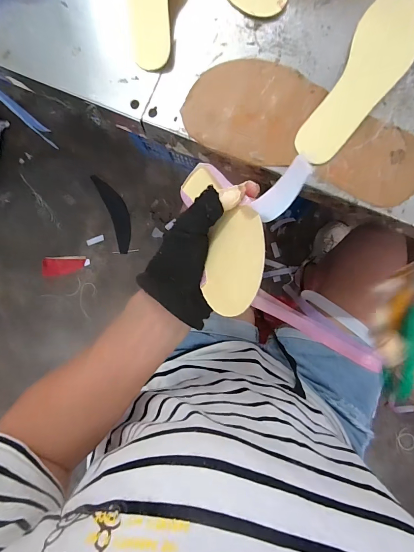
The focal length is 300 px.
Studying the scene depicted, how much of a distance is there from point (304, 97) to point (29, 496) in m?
0.412

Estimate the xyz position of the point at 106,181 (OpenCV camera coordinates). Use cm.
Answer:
(-37.4, -35.5, 111.9)

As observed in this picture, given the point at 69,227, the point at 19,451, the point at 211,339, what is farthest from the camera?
the point at 69,227

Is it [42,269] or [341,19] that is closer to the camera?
[341,19]

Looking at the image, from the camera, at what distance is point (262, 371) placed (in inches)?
13.81

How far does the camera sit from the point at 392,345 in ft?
0.724

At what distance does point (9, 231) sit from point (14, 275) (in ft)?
0.523

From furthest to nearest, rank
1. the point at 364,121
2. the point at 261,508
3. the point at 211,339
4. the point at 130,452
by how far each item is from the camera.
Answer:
the point at 211,339, the point at 364,121, the point at 130,452, the point at 261,508

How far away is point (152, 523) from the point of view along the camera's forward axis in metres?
0.134

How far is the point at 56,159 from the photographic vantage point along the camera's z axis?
3.506 feet

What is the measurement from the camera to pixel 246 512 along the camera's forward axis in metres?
0.145

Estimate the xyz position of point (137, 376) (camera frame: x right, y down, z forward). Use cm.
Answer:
(-5.9, 8.6, 25.1)

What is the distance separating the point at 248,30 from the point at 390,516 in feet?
1.409

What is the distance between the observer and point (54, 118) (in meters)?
1.016

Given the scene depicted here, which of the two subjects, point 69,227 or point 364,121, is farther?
point 69,227

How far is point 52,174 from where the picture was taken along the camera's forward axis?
3.533 feet

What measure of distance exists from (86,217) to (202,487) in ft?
3.500

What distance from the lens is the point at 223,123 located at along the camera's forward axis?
0.319m

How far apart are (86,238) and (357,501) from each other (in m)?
1.058

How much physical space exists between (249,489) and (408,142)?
340 mm

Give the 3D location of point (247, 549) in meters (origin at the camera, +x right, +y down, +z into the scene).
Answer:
(0.019, 0.126, 0.134)

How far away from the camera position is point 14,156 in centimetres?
106.3

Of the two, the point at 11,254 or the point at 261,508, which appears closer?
the point at 261,508
